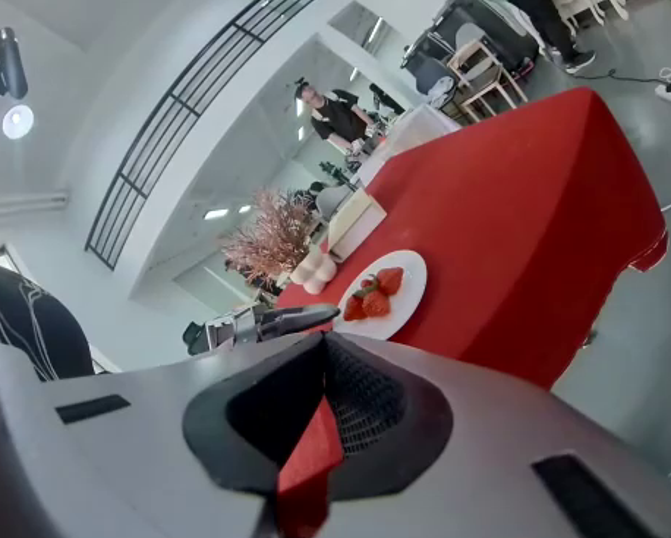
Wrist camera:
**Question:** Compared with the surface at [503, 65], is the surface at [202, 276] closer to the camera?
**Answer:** No

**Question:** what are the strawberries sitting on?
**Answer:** They're on the white plate.

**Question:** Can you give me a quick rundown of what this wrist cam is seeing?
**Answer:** The gripper is pointed at a table with a red cloth, holding a white plate of strawberries, a light vase with pinkish branches and a pale box. Behind it is a bright white room with a person in dark clothes, some chairs and a railing up on the wall. The view is tilted.

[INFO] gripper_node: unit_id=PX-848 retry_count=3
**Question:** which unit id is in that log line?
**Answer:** The unit id is PX-848.

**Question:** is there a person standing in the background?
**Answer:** Yes, someone in a dark top is standing beyond the table.

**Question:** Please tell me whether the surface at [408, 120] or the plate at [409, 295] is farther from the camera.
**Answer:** The surface at [408, 120]

